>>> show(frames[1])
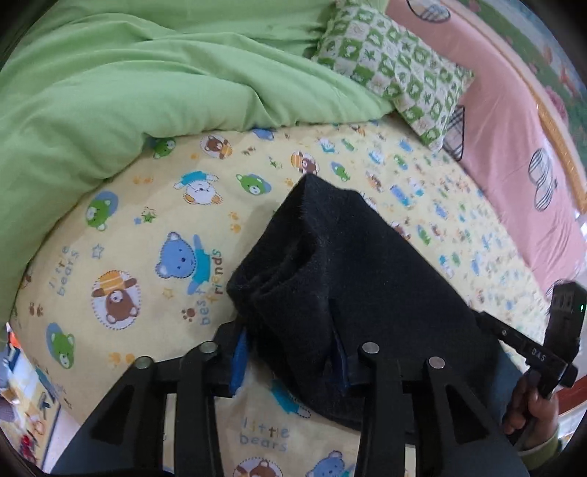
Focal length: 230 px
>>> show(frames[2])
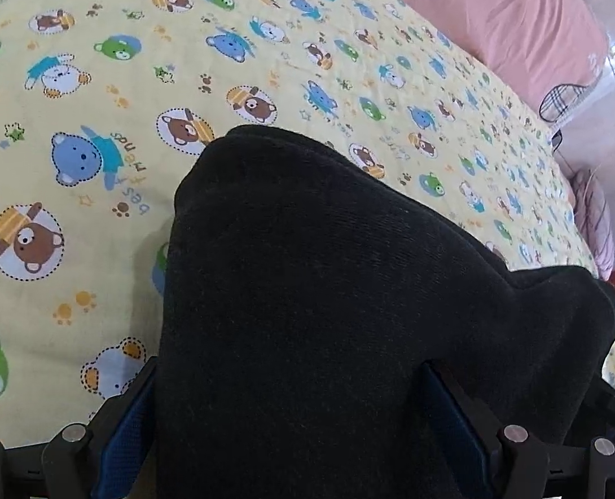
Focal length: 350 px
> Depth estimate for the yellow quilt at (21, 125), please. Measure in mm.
Roughly 112 mm
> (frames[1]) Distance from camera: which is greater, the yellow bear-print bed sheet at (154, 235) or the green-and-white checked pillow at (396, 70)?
The green-and-white checked pillow
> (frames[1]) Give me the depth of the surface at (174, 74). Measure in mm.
Roughly 130 mm
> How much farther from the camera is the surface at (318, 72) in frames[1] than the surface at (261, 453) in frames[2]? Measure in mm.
177 mm
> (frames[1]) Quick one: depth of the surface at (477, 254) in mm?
Roughly 330 mm
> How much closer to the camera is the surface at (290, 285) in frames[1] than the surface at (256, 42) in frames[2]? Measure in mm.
137 mm
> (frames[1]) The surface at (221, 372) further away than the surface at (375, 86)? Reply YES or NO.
NO
